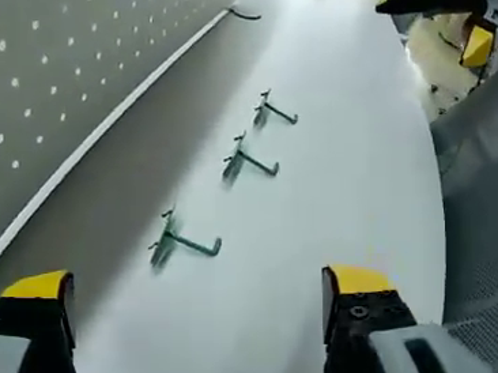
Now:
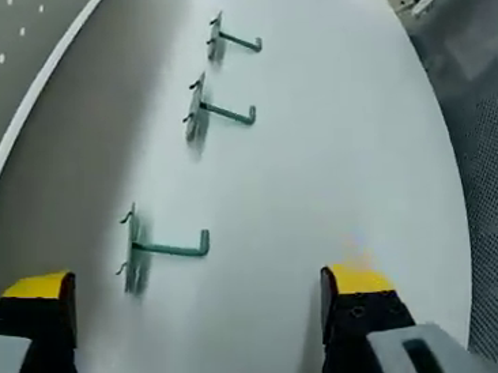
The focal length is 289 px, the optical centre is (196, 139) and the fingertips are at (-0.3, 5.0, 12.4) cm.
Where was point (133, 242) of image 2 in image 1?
[166, 231]
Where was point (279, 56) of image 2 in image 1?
[311, 130]
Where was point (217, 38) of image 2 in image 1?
[263, 107]
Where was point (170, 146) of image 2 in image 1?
[209, 175]
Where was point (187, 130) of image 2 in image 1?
[225, 167]
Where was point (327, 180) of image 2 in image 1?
[323, 228]
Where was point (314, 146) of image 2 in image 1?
[319, 201]
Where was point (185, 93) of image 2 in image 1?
[230, 142]
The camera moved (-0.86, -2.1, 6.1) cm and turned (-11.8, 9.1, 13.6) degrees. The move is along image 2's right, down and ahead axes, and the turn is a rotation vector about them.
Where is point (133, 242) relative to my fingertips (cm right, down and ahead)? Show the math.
Same point in image 1: (166, 231)
Lens distortion: small
Without the rotation = (166, 231) rotated by (11.8, -9.1, -13.6) degrees = (137, 180)
Parallax in y = 180 - 242 = -62 px
Pixels from centre = 180 - 139 = 41 px
Depth = (focal length * move down - pixels from centre * move ahead) / parallax = (289 * (-2.1) - 41 * 6.1) / (-62) = (-606.9 - 250.1) / (-62) = -857 / (-62) = 13.8 cm
Right of the camera ≈ -3.2 cm
Down from the camera ≈ 5.2 cm
From the fingertips = (right, down, depth) - fingertips = (-3.2, 5.2, 13.8) - (-0.3, 5.0, 12.4) = (-2.9, 0.2, 1.4) cm
Between the fingers? maybe
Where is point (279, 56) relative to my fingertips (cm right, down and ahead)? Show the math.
Same point in image 1: (311, 130)
Lens distortion: too large to triangulate
Depth ≈ 22.1 cm
Right of the camera ≈ 6.8 cm
Down from the camera ≈ -6.7 cm
From the fingertips = (right, down, depth) - fingertips = (6.8, -6.7, 22.1) - (-0.3, 5.0, 12.4) = (7.1, -11.7, 9.7) cm
Between the fingers? no
